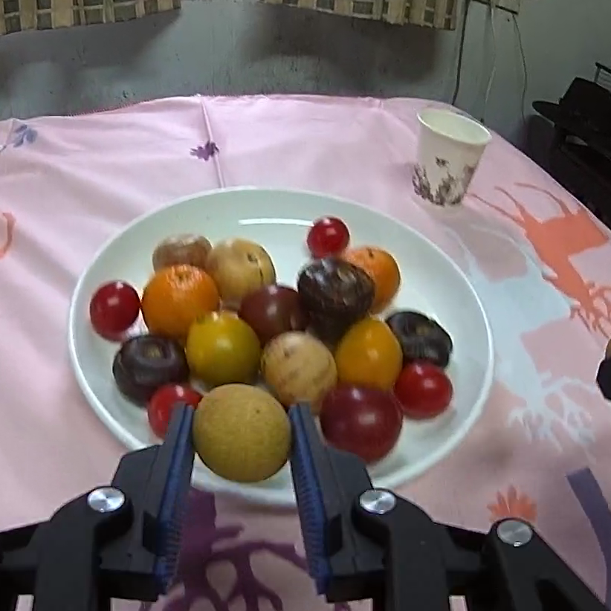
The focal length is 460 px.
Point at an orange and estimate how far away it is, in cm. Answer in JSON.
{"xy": [179, 293], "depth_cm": 25.3}
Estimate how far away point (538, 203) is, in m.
0.412
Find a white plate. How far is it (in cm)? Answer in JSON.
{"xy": [270, 216], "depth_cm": 35.4}
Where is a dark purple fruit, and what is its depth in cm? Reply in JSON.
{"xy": [146, 364], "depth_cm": 22.9}
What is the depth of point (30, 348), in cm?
26.6
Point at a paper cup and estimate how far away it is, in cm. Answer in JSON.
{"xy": [452, 143], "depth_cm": 34.7}
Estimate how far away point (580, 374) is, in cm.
25.8
